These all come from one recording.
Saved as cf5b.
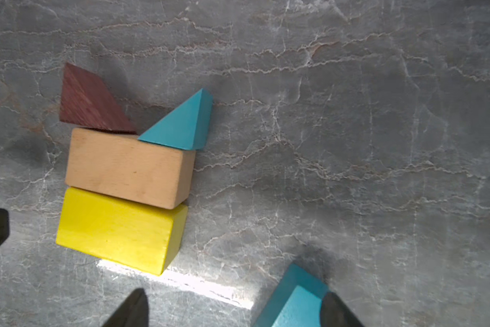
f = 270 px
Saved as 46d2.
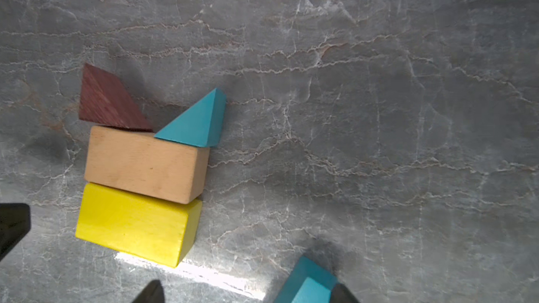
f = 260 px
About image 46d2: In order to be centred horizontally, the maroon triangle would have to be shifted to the right.
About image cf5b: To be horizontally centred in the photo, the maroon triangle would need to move right.
